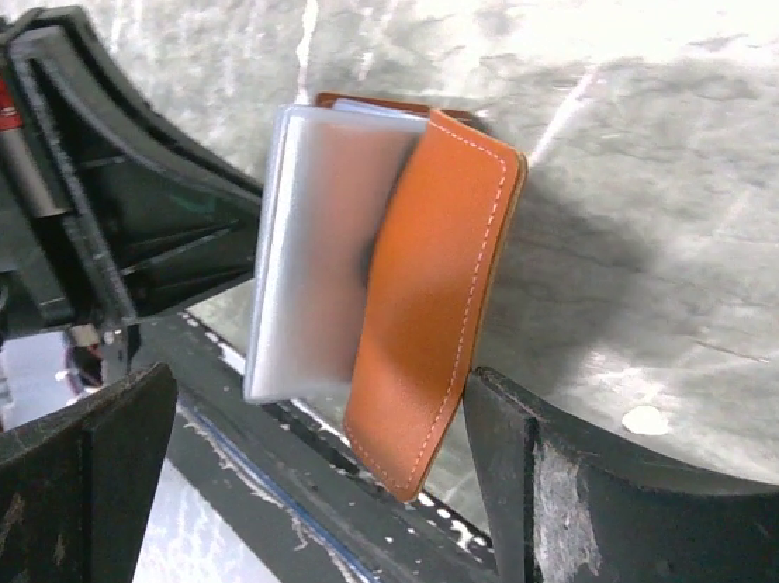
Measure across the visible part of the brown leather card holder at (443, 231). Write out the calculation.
Physical size ≈ 10.2 cm
Opposite edges: (417, 492), (451, 114)
Size in the image = √((451 - 417)² + (492 - 114)²) = 380 px
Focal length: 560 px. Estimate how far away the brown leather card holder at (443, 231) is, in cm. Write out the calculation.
Distance from the camera = focal length × physical size / size in the image = 560 × 10.2 / 380 = 15.0 cm
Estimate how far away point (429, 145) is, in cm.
14.5
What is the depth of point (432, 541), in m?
0.229
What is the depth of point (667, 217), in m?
0.148
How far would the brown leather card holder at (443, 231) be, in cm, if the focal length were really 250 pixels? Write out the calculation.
Distance from the camera = focal length × physical size / size in the image = 250 × 10.2 / 380 = 6.7 cm
